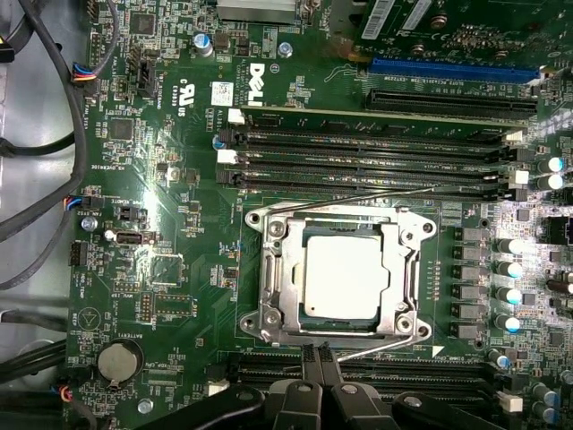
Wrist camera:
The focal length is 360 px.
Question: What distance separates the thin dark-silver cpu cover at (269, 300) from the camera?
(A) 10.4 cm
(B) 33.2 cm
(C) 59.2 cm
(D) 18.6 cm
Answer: (D) 18.6 cm

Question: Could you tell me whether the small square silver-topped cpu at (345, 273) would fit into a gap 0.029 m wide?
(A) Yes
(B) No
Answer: (B) No

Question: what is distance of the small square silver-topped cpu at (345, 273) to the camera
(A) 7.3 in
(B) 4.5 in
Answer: (A) 7.3 in

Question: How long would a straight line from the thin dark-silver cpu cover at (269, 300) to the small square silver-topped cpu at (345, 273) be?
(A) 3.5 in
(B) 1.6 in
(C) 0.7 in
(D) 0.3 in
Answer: (B) 1.6 in

